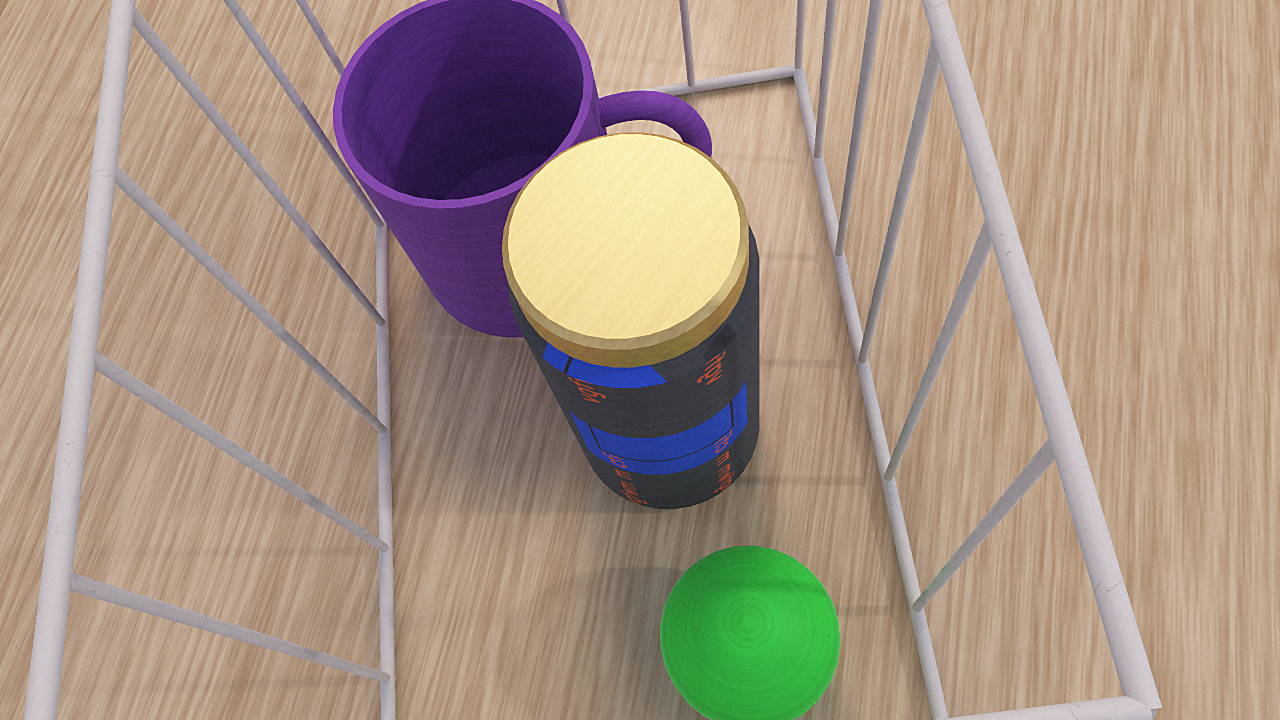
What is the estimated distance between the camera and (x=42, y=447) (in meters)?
0.409

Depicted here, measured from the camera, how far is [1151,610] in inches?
13.39

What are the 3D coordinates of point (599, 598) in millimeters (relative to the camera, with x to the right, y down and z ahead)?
(-14, 85, 362)

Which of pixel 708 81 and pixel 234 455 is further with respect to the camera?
pixel 708 81

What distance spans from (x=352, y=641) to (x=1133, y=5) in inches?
16.11

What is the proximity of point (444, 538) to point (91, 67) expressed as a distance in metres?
0.300

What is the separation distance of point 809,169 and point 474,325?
0.152 metres

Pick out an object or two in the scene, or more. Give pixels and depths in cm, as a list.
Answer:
- jar [642, 312]: 24.1 cm
- mug [474, 133]: 41.4 cm

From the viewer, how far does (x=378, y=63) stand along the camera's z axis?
0.352 meters

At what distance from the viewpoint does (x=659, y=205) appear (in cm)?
25.2

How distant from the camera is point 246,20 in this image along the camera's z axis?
0.313 m

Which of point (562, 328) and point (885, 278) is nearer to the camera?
point (562, 328)

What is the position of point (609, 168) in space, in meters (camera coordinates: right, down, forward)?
(-0.008, -0.049, 0.258)

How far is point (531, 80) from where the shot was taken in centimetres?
38.6

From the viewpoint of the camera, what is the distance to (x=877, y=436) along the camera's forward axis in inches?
14.48

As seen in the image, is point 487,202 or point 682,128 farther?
point 682,128

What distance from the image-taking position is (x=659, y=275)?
0.245 meters

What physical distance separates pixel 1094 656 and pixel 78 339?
0.312m
